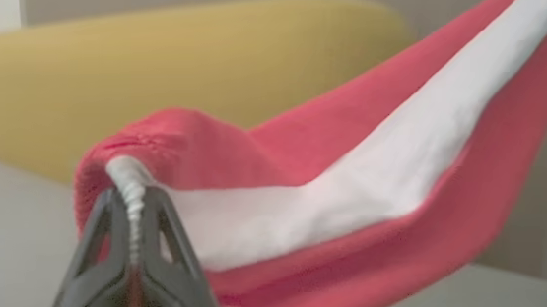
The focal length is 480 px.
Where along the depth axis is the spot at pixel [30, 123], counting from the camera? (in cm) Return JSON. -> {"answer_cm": 103.2}
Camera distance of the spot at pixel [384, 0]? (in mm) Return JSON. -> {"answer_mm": 891}
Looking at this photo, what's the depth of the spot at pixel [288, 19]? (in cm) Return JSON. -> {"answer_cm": 67.0}
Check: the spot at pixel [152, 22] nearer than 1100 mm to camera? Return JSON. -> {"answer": true}
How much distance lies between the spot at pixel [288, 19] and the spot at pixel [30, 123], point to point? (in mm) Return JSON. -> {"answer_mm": 687}
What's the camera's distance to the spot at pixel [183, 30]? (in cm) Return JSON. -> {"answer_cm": 76.5}
